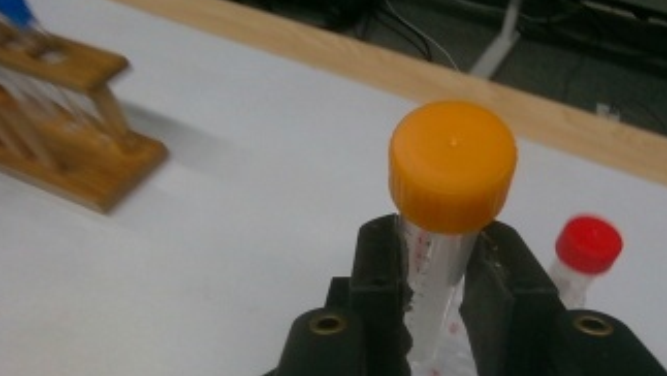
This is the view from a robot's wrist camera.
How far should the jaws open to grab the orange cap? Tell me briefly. Measured across, the orange cap comes to 1.6 cm.
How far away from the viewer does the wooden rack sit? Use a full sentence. The camera's distance to the wooden rack comes out to 28.6 cm.
